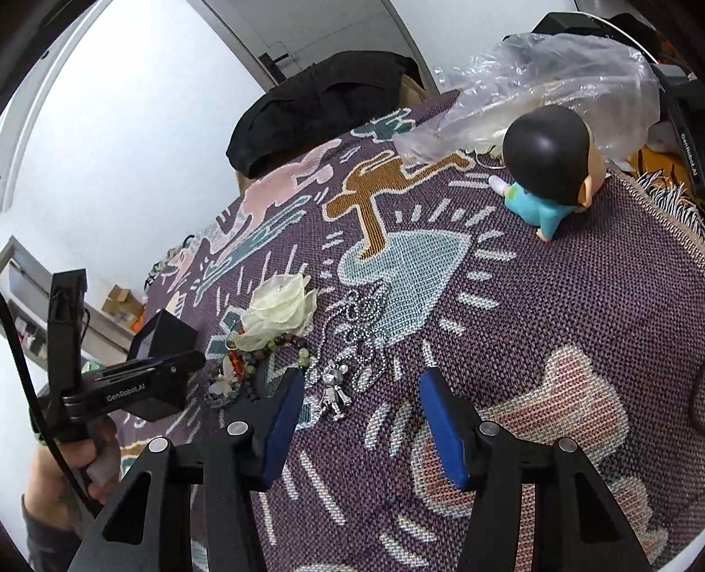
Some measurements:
Input: What depth does the camera see point <210, 91> at?
Output: Roughly 118.1cm from the viewpoint.
Input: How far would I have to move to get from the bear charm near <335, 393> to point <139, 225> in a straight line? If something is missing from the image, reply n/a.
Output: Straight line: 223.6cm.
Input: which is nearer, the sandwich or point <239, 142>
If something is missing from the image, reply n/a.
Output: n/a
